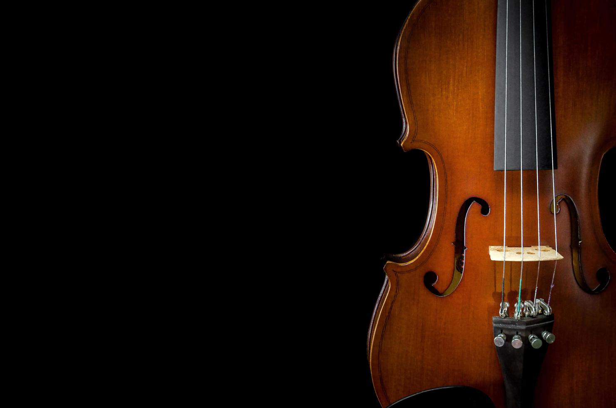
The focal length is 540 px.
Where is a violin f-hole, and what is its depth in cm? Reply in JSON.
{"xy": [577, 248], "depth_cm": 36.2}
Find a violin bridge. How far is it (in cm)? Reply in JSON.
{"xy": [527, 253], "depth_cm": 34.9}
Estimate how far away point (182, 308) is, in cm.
42.9
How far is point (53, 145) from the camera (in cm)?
39.1
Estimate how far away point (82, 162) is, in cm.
39.8
